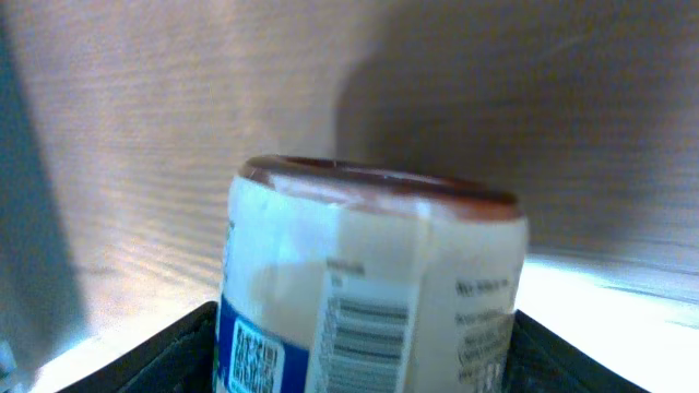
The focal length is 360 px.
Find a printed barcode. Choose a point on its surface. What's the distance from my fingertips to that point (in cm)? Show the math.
Where the fingertips would meet: pixel (349, 322), depth ≈ 9.5 cm
Printed barcode: pixel (363, 347), depth ≈ 6.2 cm
Ahead = object depth - fingertip depth = 6.2 - 9.5 = -3.3 cm
Right of the fingertips ≈ 0.3 cm
Down from the fingertips ≈ -0.7 cm
Distance = √(ahead² + right² + down²) = √((-3.3)² + 0.3² + (-0.7)²) = 3.4 cm
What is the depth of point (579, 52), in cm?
8.8
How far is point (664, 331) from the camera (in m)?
0.097
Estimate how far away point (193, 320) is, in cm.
8.3
